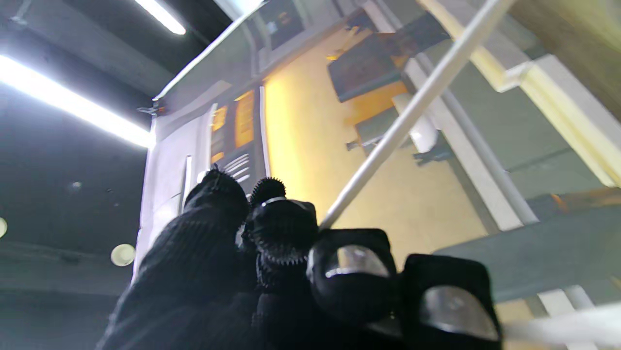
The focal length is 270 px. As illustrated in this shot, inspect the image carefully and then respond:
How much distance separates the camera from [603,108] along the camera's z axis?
33.4 centimetres

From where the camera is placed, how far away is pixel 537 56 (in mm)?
404

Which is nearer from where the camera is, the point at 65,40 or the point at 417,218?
the point at 417,218

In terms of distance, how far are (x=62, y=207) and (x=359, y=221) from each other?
113.58 inches

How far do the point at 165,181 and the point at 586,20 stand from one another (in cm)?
98.7

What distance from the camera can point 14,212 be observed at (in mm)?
2063

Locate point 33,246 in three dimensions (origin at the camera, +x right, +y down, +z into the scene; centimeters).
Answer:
(-218.3, 46.7, 212.1)

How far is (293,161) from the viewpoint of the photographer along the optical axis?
62.0 cm

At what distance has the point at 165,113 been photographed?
3.441ft

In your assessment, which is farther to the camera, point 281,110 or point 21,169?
point 21,169

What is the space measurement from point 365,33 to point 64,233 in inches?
114.47

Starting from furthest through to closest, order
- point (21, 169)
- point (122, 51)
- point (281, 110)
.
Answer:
point (122, 51), point (21, 169), point (281, 110)

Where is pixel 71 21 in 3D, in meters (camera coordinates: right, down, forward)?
(-2.272, -1.649, 2.571)

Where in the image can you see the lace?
[412,109]

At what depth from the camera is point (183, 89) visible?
1.03 m

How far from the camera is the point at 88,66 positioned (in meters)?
2.69

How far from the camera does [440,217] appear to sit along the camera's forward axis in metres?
0.42

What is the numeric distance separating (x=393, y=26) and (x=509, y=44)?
252 millimetres
